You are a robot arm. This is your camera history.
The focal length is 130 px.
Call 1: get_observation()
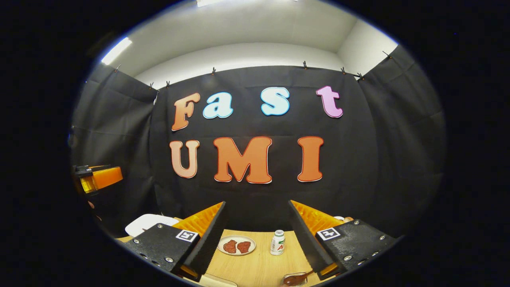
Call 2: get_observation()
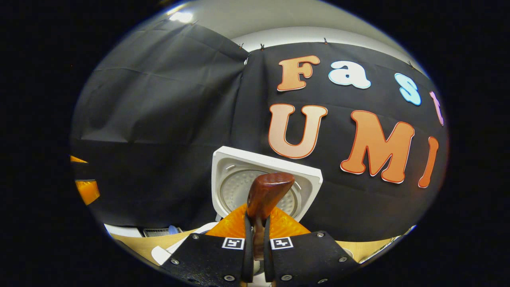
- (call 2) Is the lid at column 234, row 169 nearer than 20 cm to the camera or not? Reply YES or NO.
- NO
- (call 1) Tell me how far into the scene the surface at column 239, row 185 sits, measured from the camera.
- 74.3 cm
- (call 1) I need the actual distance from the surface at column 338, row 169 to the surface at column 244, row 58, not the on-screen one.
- 126.1 cm
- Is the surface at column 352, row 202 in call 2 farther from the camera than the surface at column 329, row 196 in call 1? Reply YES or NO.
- NO
